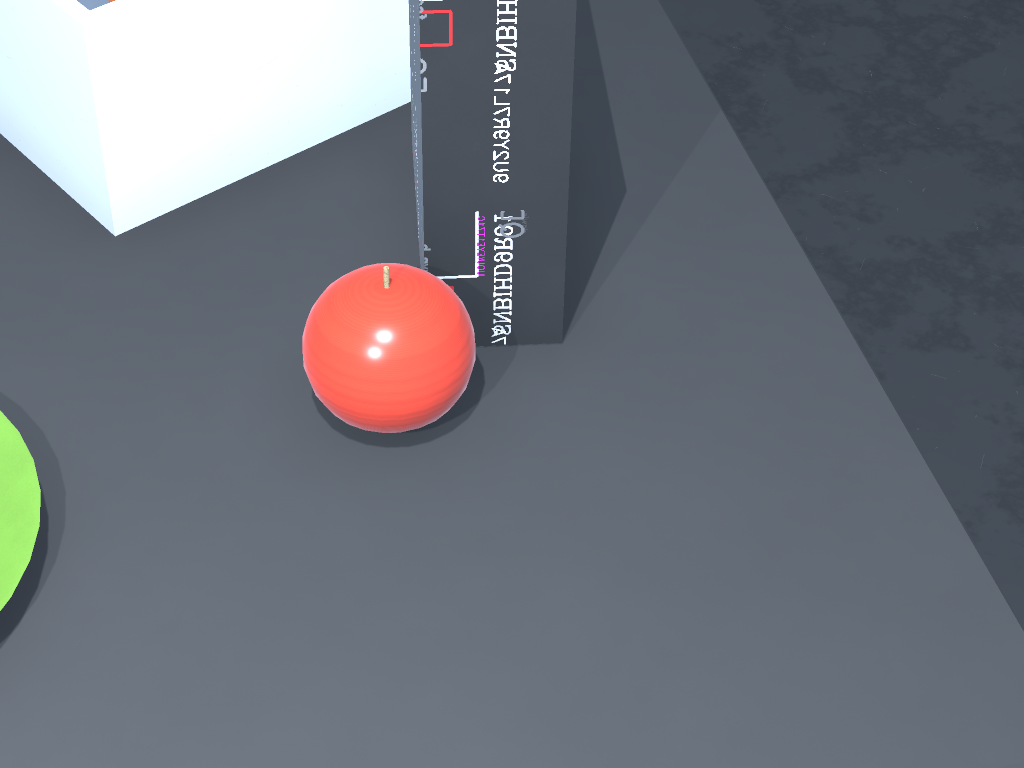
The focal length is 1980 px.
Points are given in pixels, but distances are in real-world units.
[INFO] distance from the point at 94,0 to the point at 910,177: 150 cm
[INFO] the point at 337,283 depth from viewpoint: 85 cm
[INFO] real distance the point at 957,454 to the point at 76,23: 138 cm
